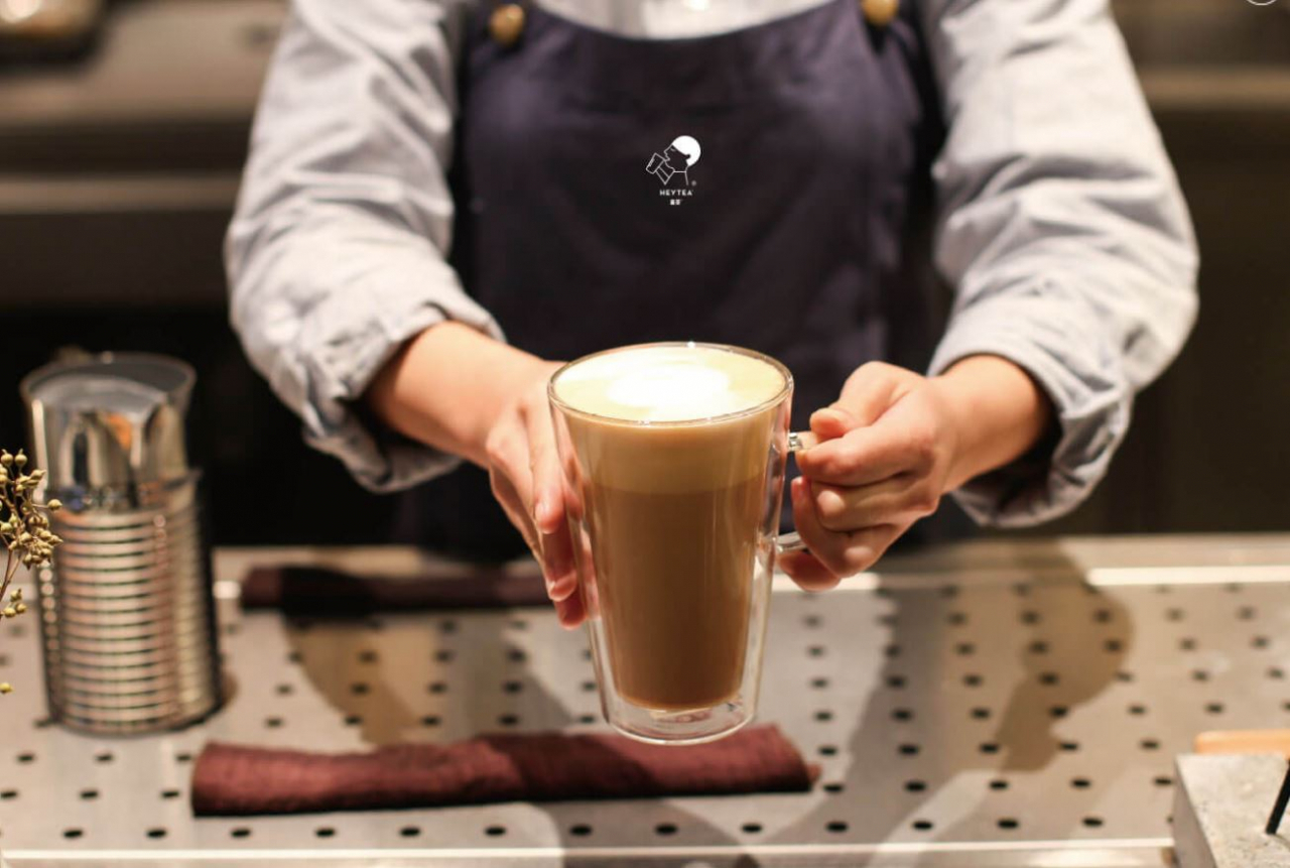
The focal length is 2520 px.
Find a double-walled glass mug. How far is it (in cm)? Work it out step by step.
Position in the image: (675, 525)
Edge pixels: (671, 343), (678, 742)
Size in the image = √((678 - 671)² + (742 - 343)²) = 399 px
Real size ≈ 14.7 cm
Depth = focal length × real size / size in the image = 2520 × 14.7 / 399 = 92.8 cm
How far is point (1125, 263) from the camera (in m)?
1.143
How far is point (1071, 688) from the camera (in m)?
1.130
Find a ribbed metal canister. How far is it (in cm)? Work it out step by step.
Position in the image: (123, 547)
Edge pixels: (107, 354), (138, 730)
Size in the image = √((138 - 107)² + (730 - 354)²) = 377 px
Real size ≈ 16.3 cm
Depth = focal length × real size / size in the image = 2520 × 16.3 / 377 = 109.0 cm
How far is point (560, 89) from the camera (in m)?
1.188
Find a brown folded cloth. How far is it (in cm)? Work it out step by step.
Position in the image: (492, 772)
Edge pixels: (192, 783), (816, 767)
Size in the image = √((816 - 192)² + (783 - 767)²) = 624 px
Real size ≈ 26.3 cm
Depth = focal length × real size / size in the image = 2520 × 26.3 / 624 = 106.2 cm
